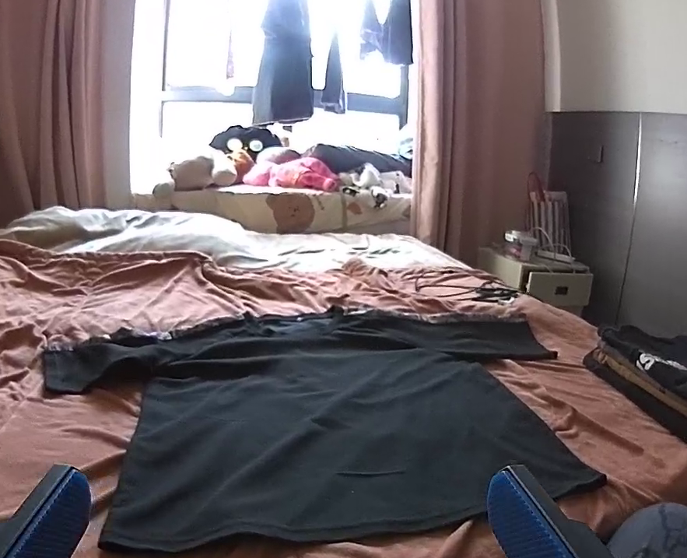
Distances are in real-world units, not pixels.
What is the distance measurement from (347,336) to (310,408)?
0.947ft

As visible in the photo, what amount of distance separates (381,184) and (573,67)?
1.22m

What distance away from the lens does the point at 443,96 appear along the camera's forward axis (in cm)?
199.8

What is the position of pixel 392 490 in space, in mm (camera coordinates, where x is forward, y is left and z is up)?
(486, -58, -229)

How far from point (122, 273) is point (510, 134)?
1.88m

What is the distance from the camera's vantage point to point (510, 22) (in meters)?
2.05

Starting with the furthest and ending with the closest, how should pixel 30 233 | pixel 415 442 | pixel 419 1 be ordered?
pixel 419 1
pixel 30 233
pixel 415 442

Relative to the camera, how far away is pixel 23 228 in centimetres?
116.5

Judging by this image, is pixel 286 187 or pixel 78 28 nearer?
pixel 78 28

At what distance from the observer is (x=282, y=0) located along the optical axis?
2.18 metres

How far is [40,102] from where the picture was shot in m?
1.58

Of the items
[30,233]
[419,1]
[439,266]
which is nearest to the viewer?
[30,233]

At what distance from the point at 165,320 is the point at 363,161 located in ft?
5.29

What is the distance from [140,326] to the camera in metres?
0.89

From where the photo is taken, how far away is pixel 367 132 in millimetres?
2822

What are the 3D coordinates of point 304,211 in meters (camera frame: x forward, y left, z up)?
(2.103, 0.169, 0.301)

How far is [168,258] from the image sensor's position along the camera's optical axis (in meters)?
1.25

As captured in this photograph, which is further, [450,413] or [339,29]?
[339,29]

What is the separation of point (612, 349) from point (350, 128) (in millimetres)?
2322

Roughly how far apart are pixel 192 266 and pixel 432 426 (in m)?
0.86

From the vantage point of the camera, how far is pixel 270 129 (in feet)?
8.24

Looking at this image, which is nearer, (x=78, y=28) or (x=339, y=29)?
(x=78, y=28)

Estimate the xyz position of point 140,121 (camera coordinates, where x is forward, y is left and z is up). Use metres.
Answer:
(1.889, 0.868, 0.712)
